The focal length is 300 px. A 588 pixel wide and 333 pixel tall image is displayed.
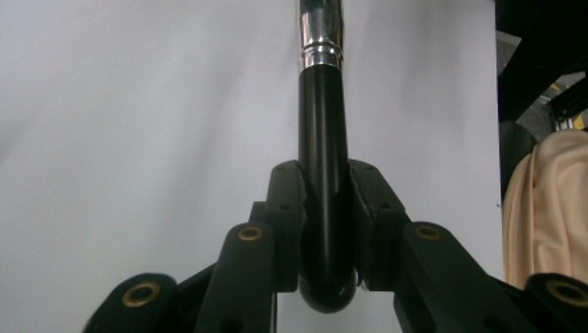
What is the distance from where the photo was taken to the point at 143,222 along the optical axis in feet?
0.52

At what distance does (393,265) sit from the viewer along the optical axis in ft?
0.24

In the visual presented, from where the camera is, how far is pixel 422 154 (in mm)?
212

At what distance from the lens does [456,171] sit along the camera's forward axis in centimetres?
21.0

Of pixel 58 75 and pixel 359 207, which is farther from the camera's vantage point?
pixel 58 75

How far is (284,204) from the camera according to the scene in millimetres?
78

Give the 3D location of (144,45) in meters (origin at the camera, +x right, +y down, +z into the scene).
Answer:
(-0.107, -0.087, 0.214)

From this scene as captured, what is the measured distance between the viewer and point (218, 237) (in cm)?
16.3

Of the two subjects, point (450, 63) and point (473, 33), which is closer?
point (450, 63)

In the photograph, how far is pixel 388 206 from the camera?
77 millimetres

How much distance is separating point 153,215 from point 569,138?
38.3 centimetres

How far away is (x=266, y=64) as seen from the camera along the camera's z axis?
0.739 ft

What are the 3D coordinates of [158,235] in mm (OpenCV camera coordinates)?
(-71, 36, 158)

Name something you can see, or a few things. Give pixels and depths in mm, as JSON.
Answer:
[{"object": "black handle", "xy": [322, 139], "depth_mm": 92}]

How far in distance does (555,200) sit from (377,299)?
0.19 meters

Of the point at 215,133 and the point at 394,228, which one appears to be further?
the point at 215,133

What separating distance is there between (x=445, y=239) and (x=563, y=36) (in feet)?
1.48

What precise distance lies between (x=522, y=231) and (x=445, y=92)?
130mm
